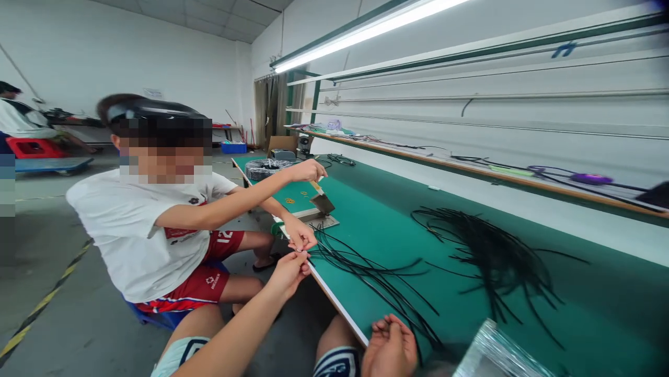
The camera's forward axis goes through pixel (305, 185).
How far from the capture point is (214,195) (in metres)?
0.70

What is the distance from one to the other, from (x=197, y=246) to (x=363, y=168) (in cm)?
149.0

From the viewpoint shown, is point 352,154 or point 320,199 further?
point 352,154

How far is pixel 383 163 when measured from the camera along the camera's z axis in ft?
5.78

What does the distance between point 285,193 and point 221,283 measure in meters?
0.58

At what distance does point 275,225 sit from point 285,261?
27.8 centimetres

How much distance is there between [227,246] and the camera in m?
0.86

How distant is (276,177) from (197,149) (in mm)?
256

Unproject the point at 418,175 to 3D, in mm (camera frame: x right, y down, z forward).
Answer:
(1082, -131, 1564)

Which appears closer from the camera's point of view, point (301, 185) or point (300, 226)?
point (300, 226)

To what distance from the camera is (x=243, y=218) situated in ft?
6.09

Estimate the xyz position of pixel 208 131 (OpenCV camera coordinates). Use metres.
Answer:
(-0.297, -0.218, 0.498)

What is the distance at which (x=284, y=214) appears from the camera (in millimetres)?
550

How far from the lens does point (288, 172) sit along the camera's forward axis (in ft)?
1.52

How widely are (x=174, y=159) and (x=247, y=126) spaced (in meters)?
5.22

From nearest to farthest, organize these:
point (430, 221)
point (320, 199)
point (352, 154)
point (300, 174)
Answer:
point (300, 174), point (320, 199), point (430, 221), point (352, 154)

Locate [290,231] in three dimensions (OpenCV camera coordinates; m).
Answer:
(-0.045, 0.180, 0.480)

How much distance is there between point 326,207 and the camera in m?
0.69

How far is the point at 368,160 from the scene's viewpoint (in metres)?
1.85

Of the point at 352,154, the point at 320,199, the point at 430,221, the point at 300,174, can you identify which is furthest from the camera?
the point at 352,154

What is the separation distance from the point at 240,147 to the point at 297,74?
10.460ft

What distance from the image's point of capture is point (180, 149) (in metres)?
0.45
